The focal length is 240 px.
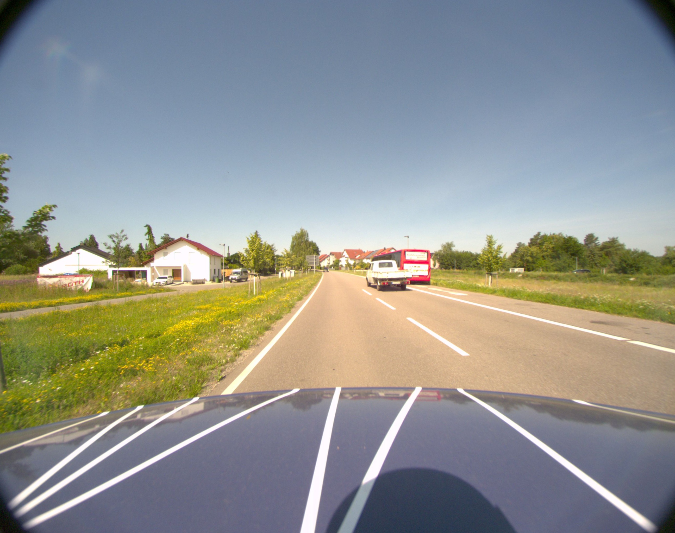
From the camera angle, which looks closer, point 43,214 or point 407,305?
point 43,214

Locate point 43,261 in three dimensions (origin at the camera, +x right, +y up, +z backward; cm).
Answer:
(-7308, 194, -5873)

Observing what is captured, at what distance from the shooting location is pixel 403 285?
13.4 metres

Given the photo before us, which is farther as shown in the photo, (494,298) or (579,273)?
(579,273)

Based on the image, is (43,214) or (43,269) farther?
(43,269)

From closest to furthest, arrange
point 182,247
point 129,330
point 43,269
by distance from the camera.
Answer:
point 129,330, point 182,247, point 43,269

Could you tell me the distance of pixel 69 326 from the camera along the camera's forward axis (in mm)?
9212

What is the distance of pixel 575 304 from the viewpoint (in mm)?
9169

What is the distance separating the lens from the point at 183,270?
43.0 meters

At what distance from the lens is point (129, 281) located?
26037 millimetres

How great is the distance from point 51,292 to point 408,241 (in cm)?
3238

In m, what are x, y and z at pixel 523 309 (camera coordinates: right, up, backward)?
(6.87, -1.50, -8.84)

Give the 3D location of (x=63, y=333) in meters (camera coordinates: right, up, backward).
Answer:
(-9.70, -2.25, -8.35)

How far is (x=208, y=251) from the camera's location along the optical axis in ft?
146

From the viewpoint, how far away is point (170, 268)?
43.5m

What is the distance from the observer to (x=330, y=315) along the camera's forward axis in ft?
27.2

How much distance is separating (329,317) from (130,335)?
6.85 meters

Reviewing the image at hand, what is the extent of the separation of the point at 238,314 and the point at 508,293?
43.7ft

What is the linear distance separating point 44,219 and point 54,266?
84.4 metres

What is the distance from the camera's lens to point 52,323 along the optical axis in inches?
361

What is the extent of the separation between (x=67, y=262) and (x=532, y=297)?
297 feet

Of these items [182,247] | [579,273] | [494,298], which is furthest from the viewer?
[579,273]

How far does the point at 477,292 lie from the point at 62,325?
2003 cm
